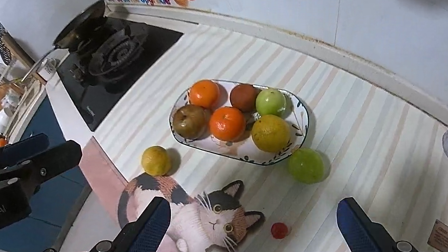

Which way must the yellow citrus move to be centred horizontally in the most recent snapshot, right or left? Right
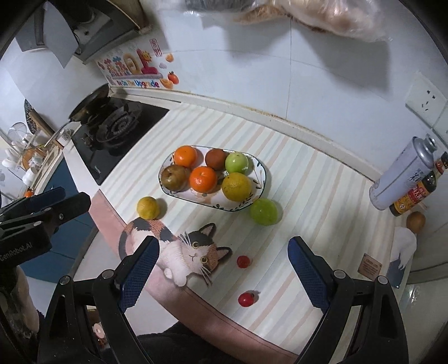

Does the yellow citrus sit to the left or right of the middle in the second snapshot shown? Left
